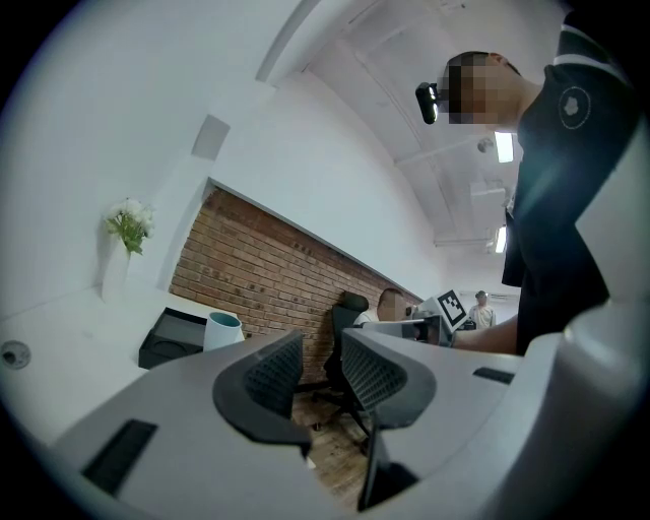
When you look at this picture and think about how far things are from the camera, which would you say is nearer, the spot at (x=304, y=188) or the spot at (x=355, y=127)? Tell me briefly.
The spot at (x=304, y=188), it seems.
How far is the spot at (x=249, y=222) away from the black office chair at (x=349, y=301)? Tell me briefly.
Around 1.060 m, point to point.
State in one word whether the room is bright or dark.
Bright
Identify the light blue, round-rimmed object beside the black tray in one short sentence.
It is a cup.
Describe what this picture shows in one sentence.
A wide-angle view from behind a gripper shows an office with a white table, a brick wall, and a person in dark clothing standing on the right.
